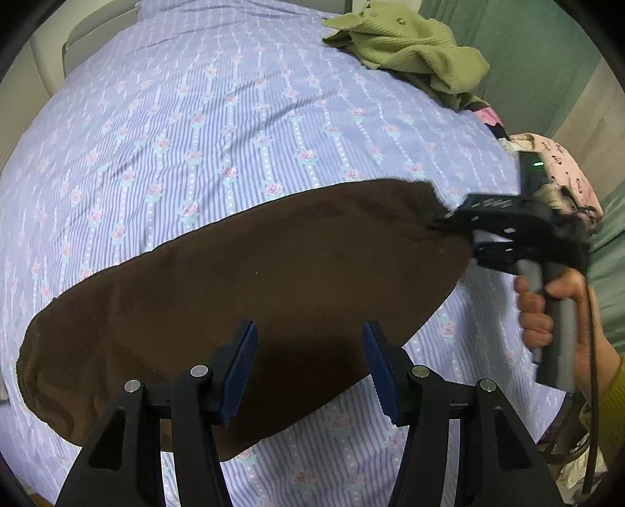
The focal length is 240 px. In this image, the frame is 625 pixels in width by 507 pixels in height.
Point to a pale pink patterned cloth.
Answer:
(563, 164)

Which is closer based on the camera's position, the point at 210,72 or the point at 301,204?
the point at 301,204

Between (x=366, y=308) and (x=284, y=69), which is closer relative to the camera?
(x=366, y=308)

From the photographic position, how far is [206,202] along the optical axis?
0.811 feet

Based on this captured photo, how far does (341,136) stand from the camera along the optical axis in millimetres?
308

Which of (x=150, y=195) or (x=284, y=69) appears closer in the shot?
(x=150, y=195)

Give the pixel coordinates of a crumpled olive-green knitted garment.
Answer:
[410, 58]

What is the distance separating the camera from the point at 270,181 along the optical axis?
26.7 centimetres

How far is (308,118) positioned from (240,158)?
129mm

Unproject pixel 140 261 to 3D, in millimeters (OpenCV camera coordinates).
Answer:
(-156, -4, 183)

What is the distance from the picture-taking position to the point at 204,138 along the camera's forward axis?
0.280 m

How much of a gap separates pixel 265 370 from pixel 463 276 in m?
0.255

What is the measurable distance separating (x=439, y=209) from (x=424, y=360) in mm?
162

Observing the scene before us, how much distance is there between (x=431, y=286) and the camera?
202 millimetres

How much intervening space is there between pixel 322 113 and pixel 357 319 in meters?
0.315

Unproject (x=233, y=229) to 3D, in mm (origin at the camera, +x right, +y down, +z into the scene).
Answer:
(-66, -31, 201)

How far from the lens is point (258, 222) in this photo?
205 millimetres

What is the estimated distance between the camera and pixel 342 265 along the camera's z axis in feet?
0.648

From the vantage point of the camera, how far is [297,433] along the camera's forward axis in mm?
185

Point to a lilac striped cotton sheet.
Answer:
[219,129]
